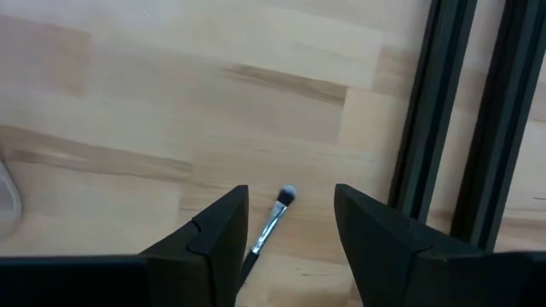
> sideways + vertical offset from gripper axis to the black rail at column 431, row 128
Right by 10 centimeters; up by 0 centimeters.
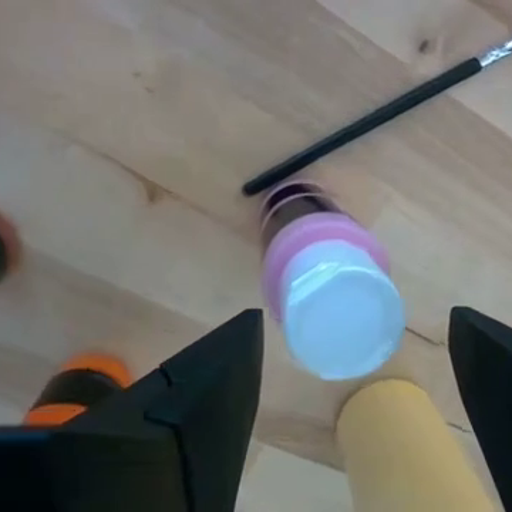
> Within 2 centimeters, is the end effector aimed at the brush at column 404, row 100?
No.
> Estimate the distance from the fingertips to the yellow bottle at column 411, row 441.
10 centimeters.
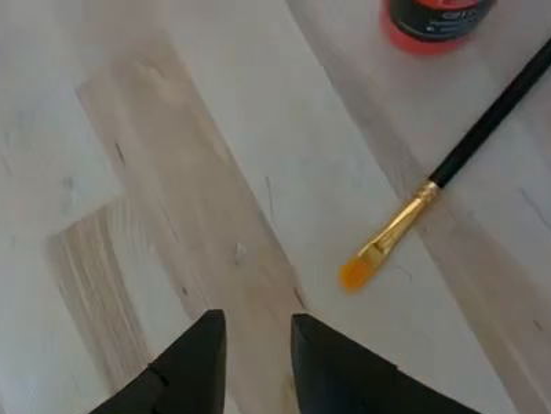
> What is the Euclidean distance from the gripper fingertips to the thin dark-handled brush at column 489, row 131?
11 centimeters.
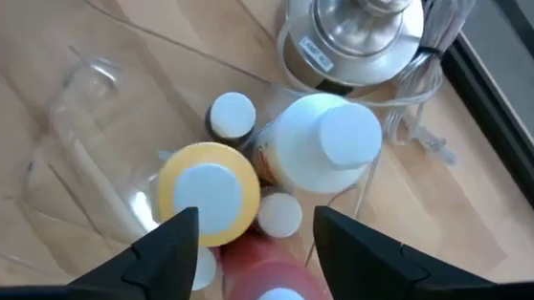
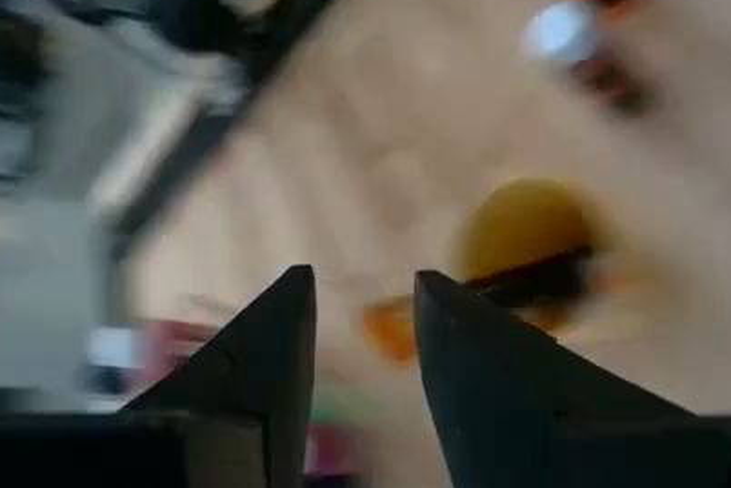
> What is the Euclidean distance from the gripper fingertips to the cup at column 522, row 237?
23 centimeters.
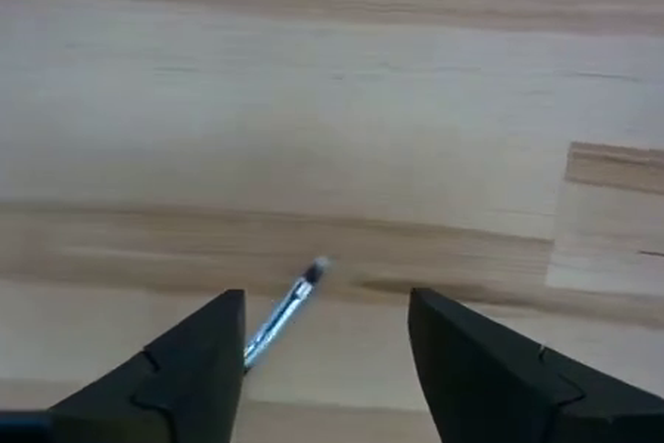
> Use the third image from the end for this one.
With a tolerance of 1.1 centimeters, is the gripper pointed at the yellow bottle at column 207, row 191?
No.
